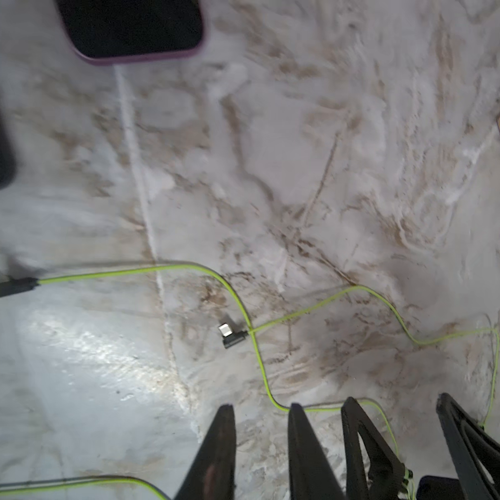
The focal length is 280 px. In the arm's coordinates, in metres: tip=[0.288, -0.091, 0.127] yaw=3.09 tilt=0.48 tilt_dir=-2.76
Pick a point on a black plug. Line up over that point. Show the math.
Black plug: at (6, 285)
Where the gripper would land: (191, 293)
Gap right in the image: about -0.096 m
Gap up in the image: about 0.024 m
Image right, in the arm's axes = (cos(yaw), sin(yaw)) = (cos(3.09), sin(3.09)) = (-0.999, 0.052)
Image up, in the arm's axes = (-sin(yaw), cos(yaw)) = (-0.052, -0.999)
Move = gap right * image right + gap up * image up = -0.096 * (-0.999, 0.052) + 0.024 * (-0.052, -0.999) = (0.095, -0.029) m
New position = tip + move = (0.288, -0.091) + (0.095, -0.029) = (0.383, -0.120) m
Distance to move = sqrt(0.095^2 + (-0.029)^2) = 0.099 m
Lined up already (within 0.02 m)? 0.099 >= 0.02, so no
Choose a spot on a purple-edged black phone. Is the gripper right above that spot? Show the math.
Purple-edged black phone: at (116, 30)
Where the gripper would land: (191, 293)
Gap right in the image: about -0.028 m
Gap up in the image: about 0.143 m
Image right, in the arm's axes = (cos(yaw), sin(yaw)) = (cos(3.09), sin(3.09)) = (-0.999, 0.052)
Image up, in the arm's axes = (-sin(yaw), cos(yaw)) = (-0.052, -0.999)
Move = gap right * image right + gap up * image up = -0.028 * (-0.999, 0.052) + 0.143 * (-0.052, -0.999) = (0.021, -0.144) m
New position = tip + move = (0.288, -0.091) + (0.021, -0.144) = (0.309, -0.235) m
Distance to move = sqrt(0.021^2 + (-0.144)^2) = 0.146 m
Lined up (within 0.02 m)? 0.146 >= 0.02, so no
